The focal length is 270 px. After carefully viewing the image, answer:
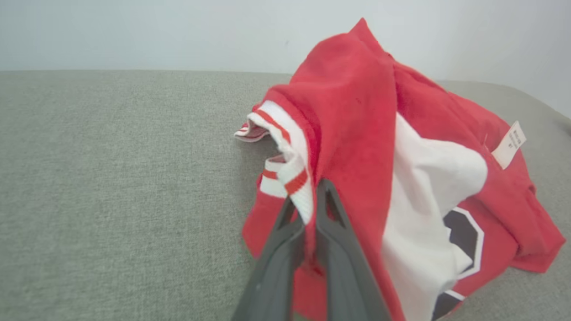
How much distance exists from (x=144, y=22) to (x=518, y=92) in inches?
26.60

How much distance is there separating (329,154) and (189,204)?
3.99 inches

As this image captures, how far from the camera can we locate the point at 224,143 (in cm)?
21.6

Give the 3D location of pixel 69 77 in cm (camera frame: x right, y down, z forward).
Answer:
(-21.5, -8.3, 28.1)

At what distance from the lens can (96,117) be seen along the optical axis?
8.87 inches

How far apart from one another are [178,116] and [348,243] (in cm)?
20.8

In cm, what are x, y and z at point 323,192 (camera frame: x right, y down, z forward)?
(1.4, 1.2, 9.5)

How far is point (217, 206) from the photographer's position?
0.555ft

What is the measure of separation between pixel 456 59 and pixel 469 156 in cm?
62.3

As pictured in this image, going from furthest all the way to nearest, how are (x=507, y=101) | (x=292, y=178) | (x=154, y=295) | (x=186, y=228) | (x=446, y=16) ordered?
(x=446, y=16) → (x=507, y=101) → (x=186, y=228) → (x=154, y=295) → (x=292, y=178)

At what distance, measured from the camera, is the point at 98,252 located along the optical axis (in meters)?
0.139

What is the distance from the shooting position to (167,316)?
12.2 centimetres

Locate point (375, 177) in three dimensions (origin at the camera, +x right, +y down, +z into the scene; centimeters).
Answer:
(3.9, 0.7, 11.2)

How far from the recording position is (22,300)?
0.119m

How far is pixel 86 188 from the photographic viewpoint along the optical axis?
0.167 meters

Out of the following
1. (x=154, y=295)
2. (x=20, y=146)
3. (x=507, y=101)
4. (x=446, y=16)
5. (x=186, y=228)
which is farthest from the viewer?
(x=446, y=16)

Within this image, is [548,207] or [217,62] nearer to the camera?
[548,207]

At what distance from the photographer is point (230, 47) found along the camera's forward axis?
49.0 centimetres

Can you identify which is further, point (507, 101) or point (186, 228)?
point (507, 101)

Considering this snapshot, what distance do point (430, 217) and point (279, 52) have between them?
0.466 meters

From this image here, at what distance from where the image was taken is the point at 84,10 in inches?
16.19

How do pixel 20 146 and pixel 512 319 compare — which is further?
pixel 20 146

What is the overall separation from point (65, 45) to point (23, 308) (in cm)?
45.2
